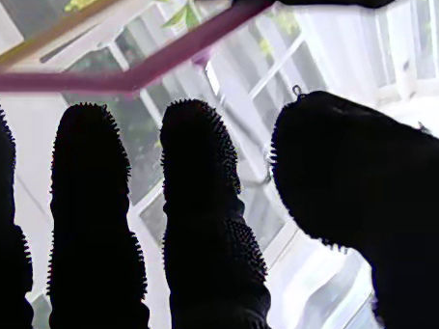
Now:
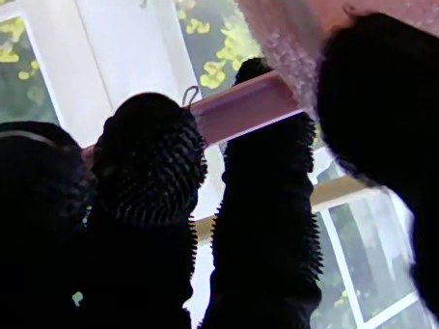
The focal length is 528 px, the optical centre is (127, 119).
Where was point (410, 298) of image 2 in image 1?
hidden
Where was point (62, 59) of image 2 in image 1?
out of view
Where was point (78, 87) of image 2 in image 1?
out of view
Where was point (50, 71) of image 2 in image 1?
out of view
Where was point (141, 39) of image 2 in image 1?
out of view
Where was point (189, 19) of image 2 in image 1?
out of view
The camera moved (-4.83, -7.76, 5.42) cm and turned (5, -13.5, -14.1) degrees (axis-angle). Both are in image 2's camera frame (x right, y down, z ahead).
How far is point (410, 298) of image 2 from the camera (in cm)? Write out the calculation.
In image 1: hidden, so can't triangulate
Depth: about 54.2 cm
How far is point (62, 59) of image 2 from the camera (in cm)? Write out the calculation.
In image 1: out of view, so can't triangulate
Depth: about 43.6 cm
